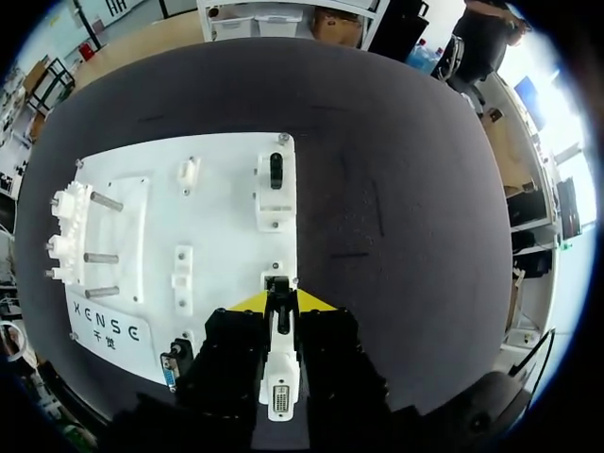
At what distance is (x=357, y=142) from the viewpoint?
0.19m

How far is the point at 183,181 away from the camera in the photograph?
148 millimetres

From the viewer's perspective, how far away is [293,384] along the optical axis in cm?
8.7

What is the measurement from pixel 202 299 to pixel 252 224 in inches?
2.98

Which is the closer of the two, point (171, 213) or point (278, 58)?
point (171, 213)

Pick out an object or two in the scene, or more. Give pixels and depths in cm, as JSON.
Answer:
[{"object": "white multi-pin plug", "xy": [280, 389], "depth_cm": 8.5}, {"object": "black-slotted block", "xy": [275, 179], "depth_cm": 12.8}]

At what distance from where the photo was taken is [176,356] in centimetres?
10.1

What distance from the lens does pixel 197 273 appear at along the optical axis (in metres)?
0.15

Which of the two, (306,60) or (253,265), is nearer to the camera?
(253,265)

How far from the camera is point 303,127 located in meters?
0.19

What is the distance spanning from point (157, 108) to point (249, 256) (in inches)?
8.53

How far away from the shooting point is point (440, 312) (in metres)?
0.17

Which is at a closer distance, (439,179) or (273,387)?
(273,387)

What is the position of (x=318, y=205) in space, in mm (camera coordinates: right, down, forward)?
(24, -13, 174)

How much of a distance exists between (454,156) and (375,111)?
0.15m

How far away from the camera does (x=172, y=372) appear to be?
3.48 inches

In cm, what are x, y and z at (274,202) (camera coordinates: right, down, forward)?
(-1.2, -1.3, 14.3)

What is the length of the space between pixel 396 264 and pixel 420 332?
92 millimetres
